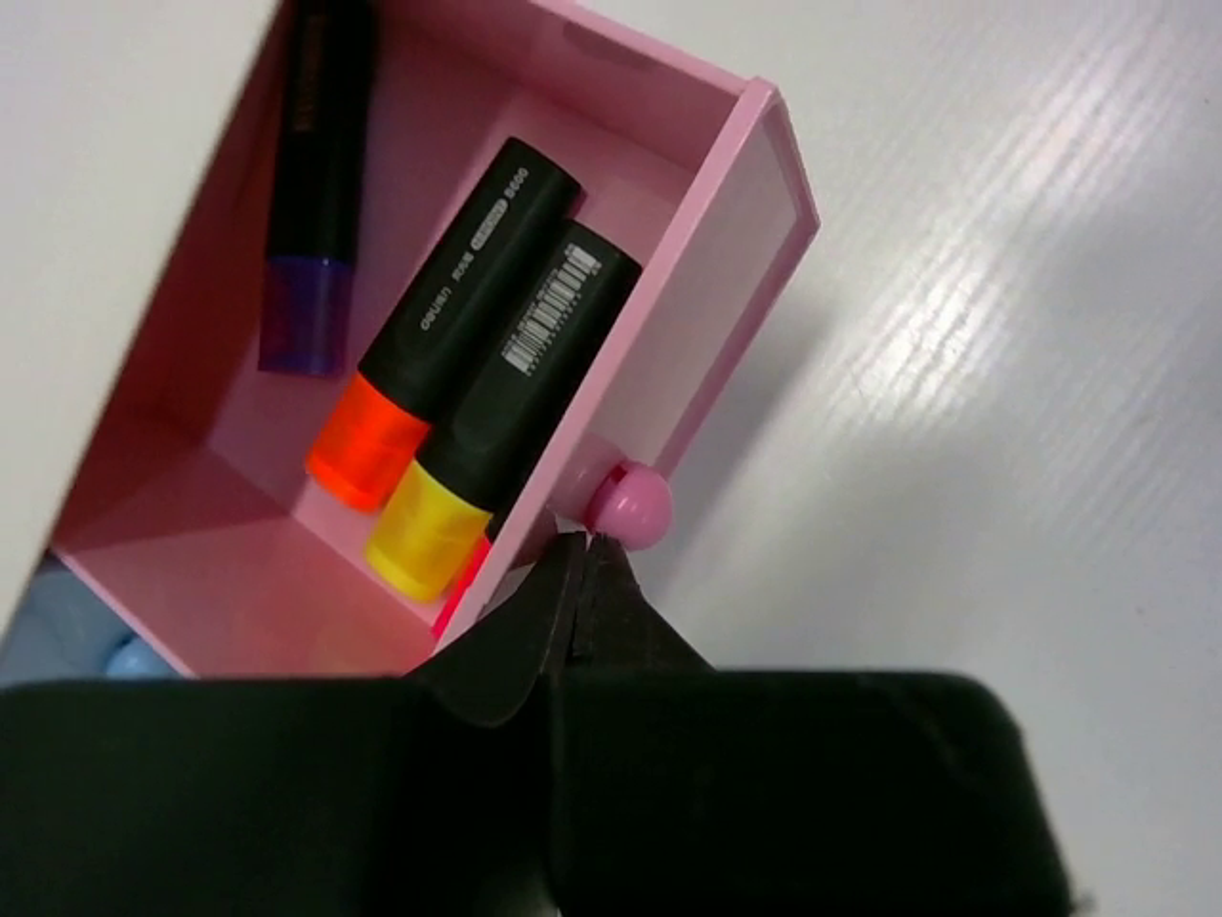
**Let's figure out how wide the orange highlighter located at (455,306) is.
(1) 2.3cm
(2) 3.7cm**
(1) 2.3cm

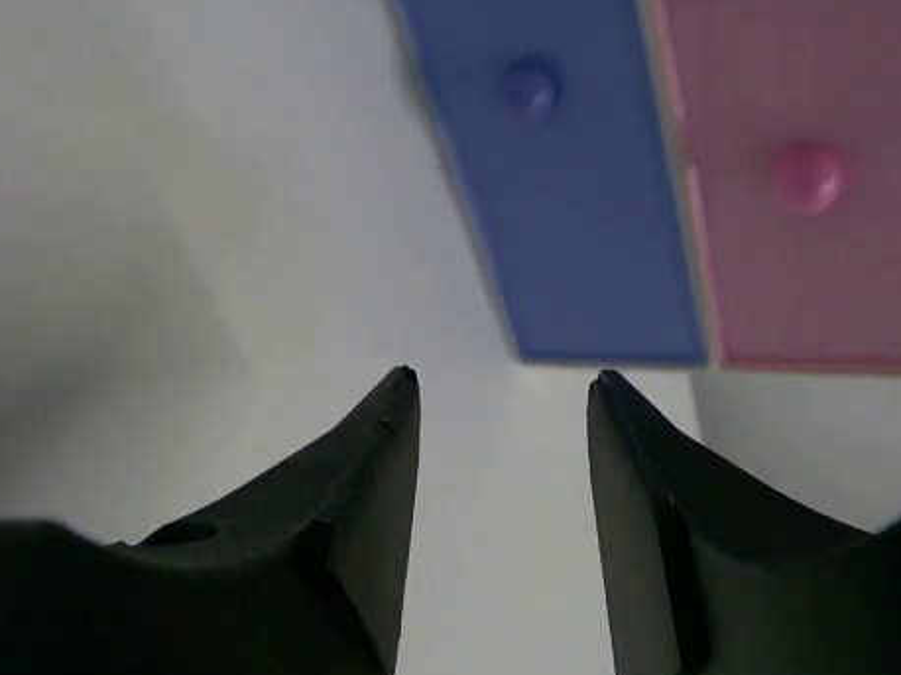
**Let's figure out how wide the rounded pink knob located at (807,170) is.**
1.8cm

